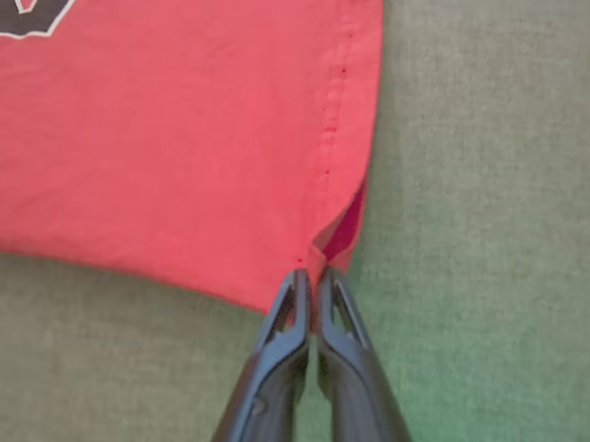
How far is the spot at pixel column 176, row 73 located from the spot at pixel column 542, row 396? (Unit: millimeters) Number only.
178
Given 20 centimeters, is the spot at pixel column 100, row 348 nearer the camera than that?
yes
